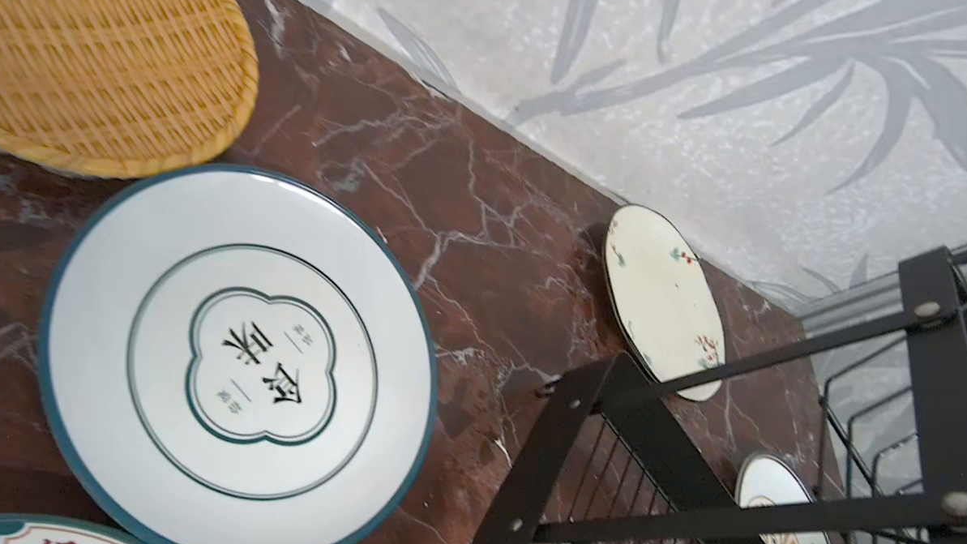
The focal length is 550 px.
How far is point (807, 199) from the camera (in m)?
0.65
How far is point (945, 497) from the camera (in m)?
0.16
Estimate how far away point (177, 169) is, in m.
0.28
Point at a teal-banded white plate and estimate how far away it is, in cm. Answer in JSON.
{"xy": [239, 362], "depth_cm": 28.6}
